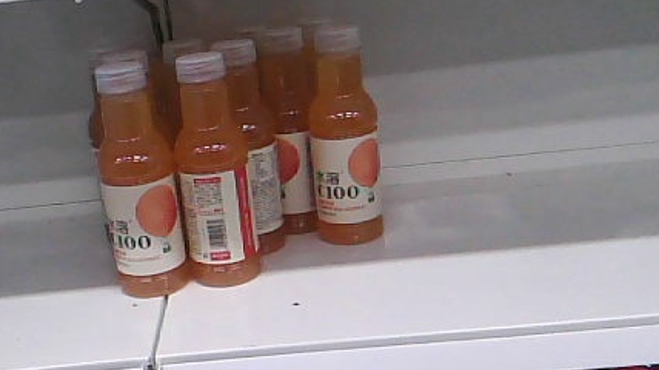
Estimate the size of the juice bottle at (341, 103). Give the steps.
Physical size ~ 19.8 cm
Opposite edges: (337, 27), (351, 244)
Apparent size = sqrt((351 - 337)**2 + (244 - 27)**2) = 217 px
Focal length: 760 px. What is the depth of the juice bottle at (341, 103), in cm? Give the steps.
Depth = focal length * physical size / apparent size = 760 * 19.8 / 217 = 69.3 cm
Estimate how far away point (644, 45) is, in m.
0.800
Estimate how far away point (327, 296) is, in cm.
63.3
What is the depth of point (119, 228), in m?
0.650
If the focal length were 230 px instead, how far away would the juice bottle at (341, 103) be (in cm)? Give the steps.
Depth = focal length * physical size / apparent size = 230 * 19.8 / 217 = 21.0 cm
